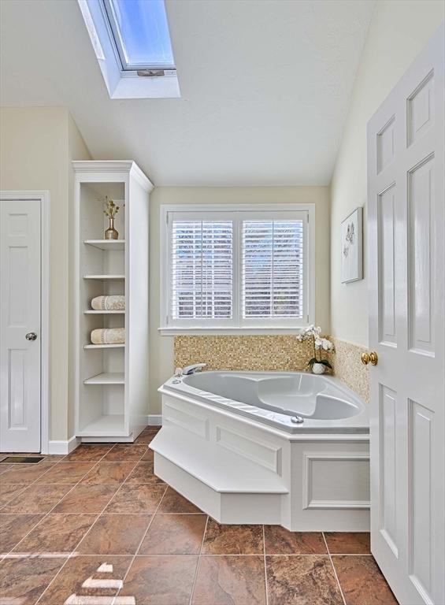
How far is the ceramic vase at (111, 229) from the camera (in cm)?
324.6
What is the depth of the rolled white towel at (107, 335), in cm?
313.1
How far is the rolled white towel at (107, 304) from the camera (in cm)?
310.0
